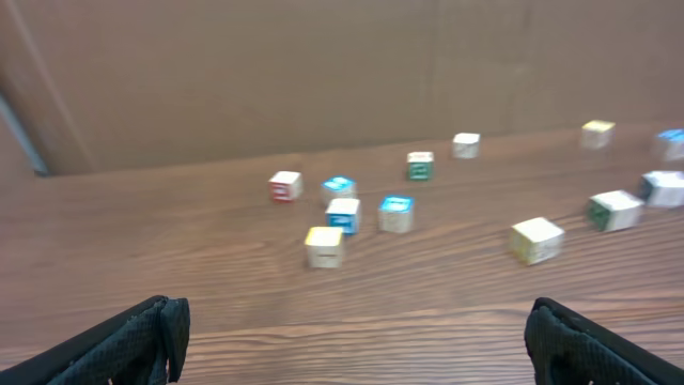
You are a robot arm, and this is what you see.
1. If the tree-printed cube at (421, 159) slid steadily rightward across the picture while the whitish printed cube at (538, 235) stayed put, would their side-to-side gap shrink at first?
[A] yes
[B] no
[A] yes
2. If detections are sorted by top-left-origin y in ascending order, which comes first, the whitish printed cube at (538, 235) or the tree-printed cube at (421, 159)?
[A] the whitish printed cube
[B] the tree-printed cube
[B] the tree-printed cube
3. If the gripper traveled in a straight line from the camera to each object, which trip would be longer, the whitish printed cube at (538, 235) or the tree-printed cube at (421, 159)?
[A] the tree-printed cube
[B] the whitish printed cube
[A] the tree-printed cube
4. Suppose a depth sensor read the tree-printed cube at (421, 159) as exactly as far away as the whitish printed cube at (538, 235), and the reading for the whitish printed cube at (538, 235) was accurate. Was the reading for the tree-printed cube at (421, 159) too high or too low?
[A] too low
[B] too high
[A] too low
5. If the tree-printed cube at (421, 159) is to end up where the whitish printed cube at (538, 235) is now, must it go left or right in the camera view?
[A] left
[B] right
[B] right
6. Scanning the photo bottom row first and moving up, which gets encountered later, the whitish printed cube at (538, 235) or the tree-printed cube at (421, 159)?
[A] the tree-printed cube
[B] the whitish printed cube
[A] the tree-printed cube
